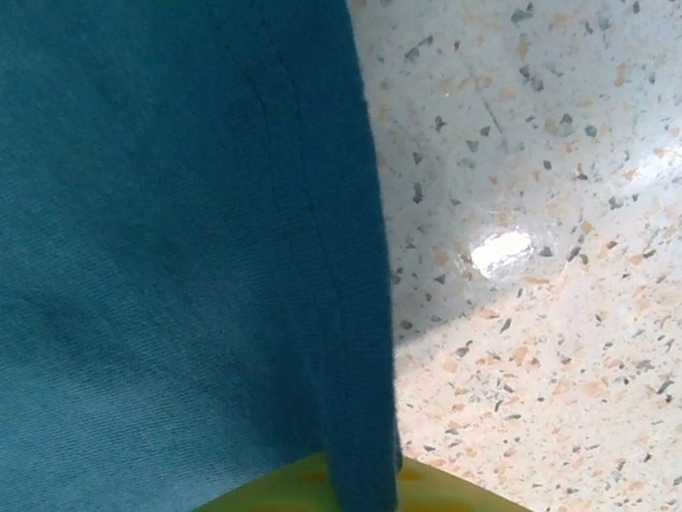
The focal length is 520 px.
How much distance separates the camera from the surface at [394, 496] in centimetres? No need to be exact.
about 7 cm

How much distance separates the camera from the surface at [664, 307] in centimetres? No need to be exact.
about 11 cm

How much distance separates the camera from the surface at [120, 491] in centimetres? No need to be exact.
about 11 cm

How much distance separates the camera from the surface at [237, 63] in centimetres? No need to be exact.
about 9 cm

How much distance separates the camera from the surface at [141, 359] in centimetres? No need to be exact.
about 10 cm

How much distance separates the camera from the surface at [8, 506] in centimetres? No need to be exact.
about 11 cm

